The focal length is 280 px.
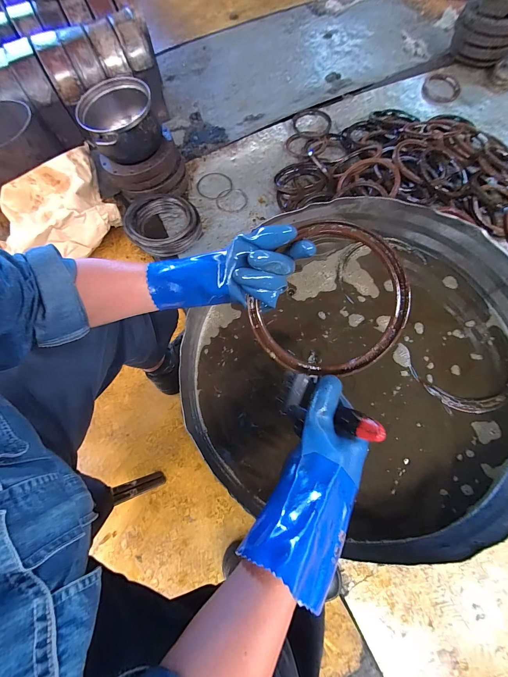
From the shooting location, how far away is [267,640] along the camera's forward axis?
0.226 metres

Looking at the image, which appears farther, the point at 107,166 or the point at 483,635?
the point at 107,166

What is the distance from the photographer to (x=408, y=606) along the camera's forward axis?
58.7 centimetres

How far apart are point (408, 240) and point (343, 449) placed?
1.470 feet

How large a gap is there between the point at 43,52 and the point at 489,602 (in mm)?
1994

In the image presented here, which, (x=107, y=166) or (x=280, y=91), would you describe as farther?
(x=280, y=91)

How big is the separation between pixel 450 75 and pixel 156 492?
199.4cm

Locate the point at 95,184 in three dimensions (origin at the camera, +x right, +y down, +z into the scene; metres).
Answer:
(-0.548, -0.534, 0.964)

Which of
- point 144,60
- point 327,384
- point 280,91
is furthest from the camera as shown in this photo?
point 280,91

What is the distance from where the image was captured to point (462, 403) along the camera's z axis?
1.486ft

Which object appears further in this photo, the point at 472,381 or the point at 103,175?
the point at 103,175

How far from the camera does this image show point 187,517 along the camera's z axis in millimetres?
677

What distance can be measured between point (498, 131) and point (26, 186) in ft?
5.726

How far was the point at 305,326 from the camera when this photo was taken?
20.18 inches

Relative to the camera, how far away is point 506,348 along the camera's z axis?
488 mm

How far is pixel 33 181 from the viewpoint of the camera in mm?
832

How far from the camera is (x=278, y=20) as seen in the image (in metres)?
1.434

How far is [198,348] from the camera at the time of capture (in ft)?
1.643

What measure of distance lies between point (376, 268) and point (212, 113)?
43.20 inches

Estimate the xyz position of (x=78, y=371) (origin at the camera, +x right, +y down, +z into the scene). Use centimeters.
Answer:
(-24.5, 4.6, 38.8)

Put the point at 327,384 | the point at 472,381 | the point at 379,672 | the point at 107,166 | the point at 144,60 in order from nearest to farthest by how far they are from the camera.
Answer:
the point at 327,384, the point at 472,381, the point at 379,672, the point at 107,166, the point at 144,60

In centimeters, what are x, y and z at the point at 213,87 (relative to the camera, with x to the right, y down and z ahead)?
(-17.8, -109.6, 121.3)

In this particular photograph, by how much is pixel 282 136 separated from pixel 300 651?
134.0 cm
